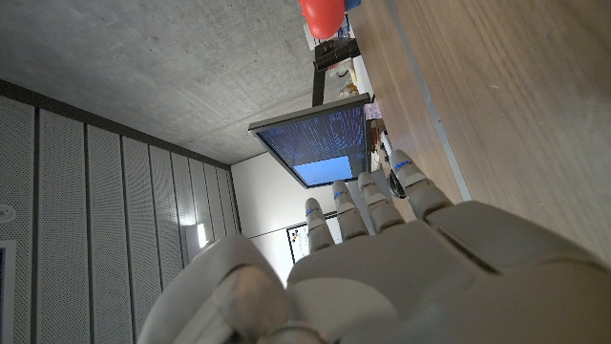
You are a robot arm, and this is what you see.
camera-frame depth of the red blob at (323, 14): 25.0 cm
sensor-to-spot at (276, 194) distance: 243.3 cm
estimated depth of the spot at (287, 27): 111.7 cm
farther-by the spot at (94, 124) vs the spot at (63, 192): 22.2 cm
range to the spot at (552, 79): 11.6 cm
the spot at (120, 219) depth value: 132.0 cm
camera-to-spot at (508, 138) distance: 15.6 cm
